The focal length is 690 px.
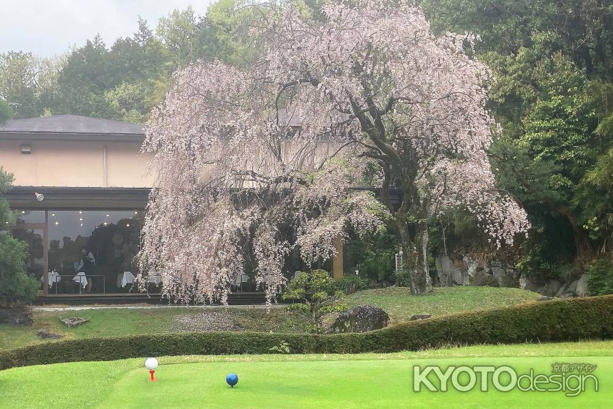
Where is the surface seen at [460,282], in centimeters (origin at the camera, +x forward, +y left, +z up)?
(3225, -718, -363)

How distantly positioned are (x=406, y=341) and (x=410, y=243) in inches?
295

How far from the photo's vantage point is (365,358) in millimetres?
14320

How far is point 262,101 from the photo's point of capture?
22.8 m

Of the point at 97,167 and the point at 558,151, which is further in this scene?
the point at 97,167

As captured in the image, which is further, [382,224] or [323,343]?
[382,224]

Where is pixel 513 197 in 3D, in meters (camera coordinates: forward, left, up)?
(23.25, -6.95, 0.25)

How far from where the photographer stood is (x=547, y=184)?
84.3ft

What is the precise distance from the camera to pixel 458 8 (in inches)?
1390

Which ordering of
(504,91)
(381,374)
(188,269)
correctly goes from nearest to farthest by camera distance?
1. (381,374)
2. (188,269)
3. (504,91)

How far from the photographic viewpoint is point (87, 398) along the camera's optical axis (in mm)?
10398

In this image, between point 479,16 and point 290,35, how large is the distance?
50.9 feet

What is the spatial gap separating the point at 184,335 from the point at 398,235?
366 inches

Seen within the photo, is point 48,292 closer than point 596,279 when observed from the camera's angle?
No

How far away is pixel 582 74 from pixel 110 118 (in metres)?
36.7

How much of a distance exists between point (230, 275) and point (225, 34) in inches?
1472

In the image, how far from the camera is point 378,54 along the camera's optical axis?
2270 cm

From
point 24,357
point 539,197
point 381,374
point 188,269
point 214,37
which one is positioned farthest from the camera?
point 214,37

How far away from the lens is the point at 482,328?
16531 millimetres

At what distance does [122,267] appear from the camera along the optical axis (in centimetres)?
2969

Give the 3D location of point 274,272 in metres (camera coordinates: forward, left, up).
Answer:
(21.94, 1.00, -2.16)

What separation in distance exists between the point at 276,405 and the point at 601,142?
810 inches

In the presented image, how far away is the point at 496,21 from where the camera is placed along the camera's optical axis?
33.8 metres
